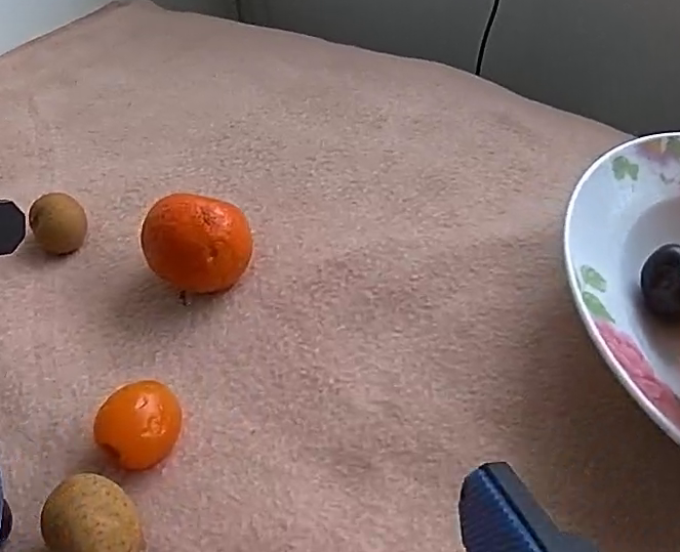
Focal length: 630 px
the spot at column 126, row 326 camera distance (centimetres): 22.2
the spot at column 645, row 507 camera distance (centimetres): 16.5
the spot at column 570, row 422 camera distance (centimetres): 18.9
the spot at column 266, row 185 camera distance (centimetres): 27.6
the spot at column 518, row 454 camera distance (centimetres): 18.2
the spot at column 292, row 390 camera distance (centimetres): 20.0
